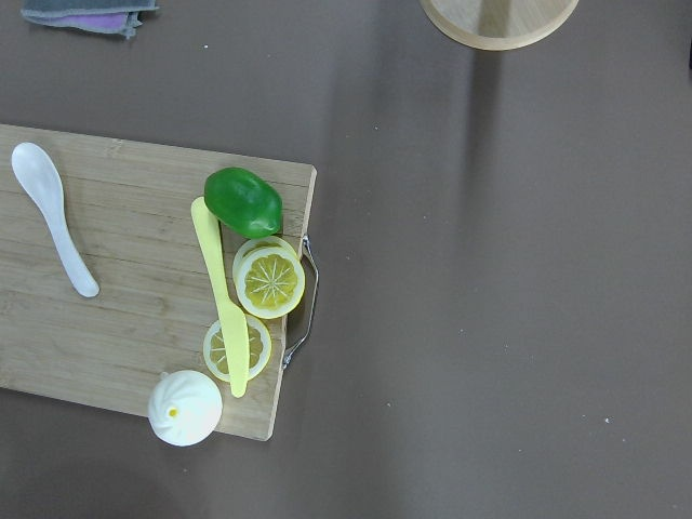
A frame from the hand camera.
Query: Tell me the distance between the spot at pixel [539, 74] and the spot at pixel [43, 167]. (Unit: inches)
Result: 17.5
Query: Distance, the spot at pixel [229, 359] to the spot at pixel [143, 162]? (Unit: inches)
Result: 7.7
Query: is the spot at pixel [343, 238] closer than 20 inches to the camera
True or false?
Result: True
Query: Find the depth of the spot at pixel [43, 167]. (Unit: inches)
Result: 17.5
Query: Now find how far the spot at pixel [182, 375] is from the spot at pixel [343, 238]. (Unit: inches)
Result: 6.9
